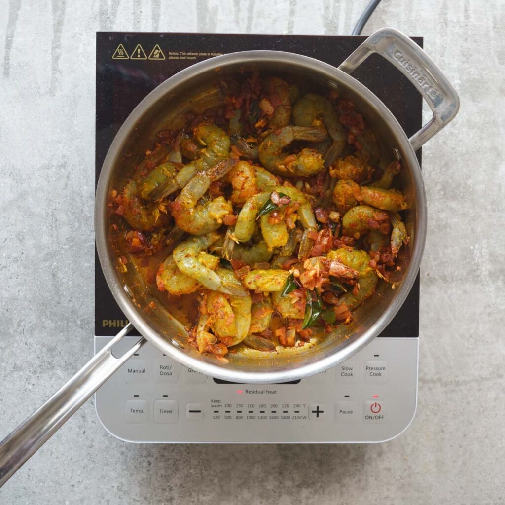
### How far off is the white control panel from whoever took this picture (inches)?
~25.2 in

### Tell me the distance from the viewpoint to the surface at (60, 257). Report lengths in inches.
~26.8 in

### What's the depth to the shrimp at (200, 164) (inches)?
~24.3 in

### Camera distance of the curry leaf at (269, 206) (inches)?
~23.9 in

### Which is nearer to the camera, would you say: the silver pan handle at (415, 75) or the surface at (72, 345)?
the silver pan handle at (415, 75)

